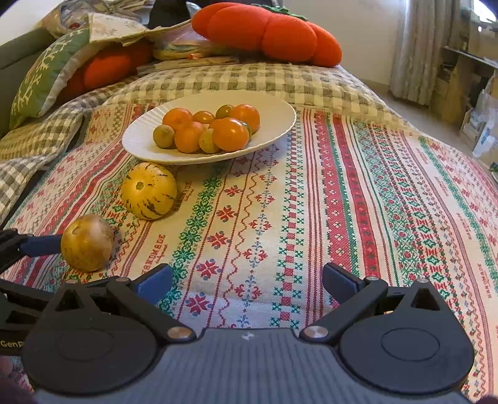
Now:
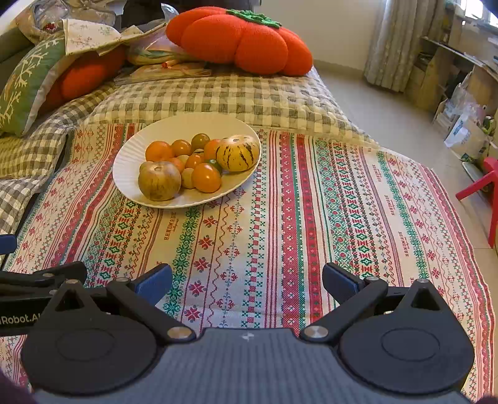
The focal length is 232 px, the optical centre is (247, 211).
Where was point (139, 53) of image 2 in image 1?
[164, 47]
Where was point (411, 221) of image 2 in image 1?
[466, 204]
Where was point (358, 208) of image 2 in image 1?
[409, 187]
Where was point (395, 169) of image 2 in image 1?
[439, 154]
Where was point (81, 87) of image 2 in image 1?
[103, 77]
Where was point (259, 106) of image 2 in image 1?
[290, 84]
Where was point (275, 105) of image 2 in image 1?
[308, 84]
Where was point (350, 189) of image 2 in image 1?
[397, 168]
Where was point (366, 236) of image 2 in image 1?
[425, 215]
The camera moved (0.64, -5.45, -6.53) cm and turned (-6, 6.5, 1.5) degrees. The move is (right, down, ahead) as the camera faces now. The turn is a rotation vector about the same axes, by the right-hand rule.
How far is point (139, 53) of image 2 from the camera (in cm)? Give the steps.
In image 1: (164, 47)
Lens distortion: too large to triangulate
Depth ≈ 47.7 cm
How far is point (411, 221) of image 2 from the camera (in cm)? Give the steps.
In image 1: (466, 204)
Lens distortion: too large to triangulate
Depth ≈ 29.1 cm
